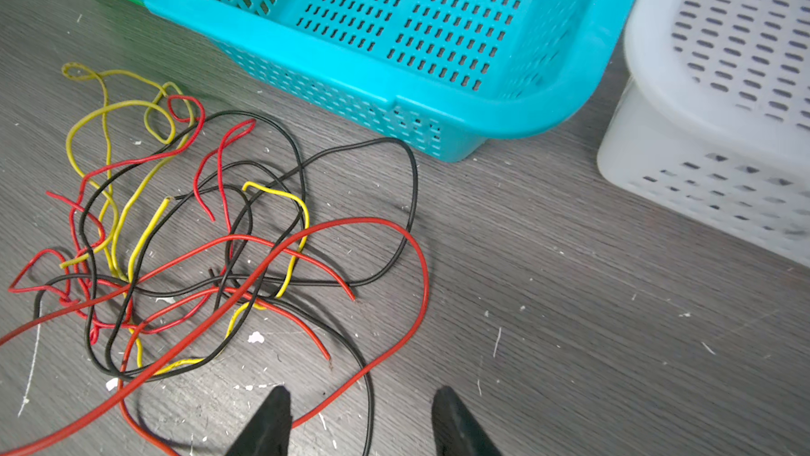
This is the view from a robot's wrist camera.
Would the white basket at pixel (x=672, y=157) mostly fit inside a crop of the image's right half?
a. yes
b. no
a
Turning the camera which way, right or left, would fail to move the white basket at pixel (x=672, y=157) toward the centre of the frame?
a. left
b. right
a
